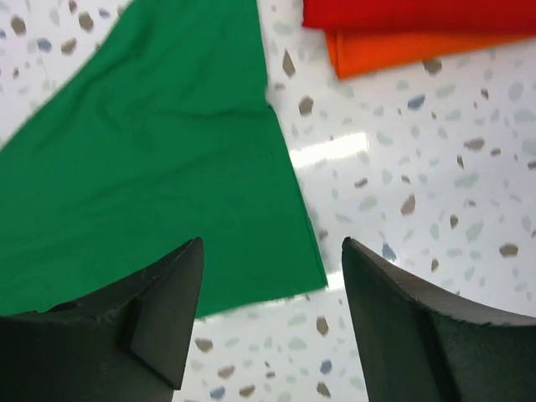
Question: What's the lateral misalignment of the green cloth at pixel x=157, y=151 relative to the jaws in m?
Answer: left: 0.119 metres

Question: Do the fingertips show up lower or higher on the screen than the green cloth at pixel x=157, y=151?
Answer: lower

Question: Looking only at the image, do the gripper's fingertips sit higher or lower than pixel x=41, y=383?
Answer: higher

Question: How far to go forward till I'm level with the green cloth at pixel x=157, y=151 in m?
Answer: 0.176 metres

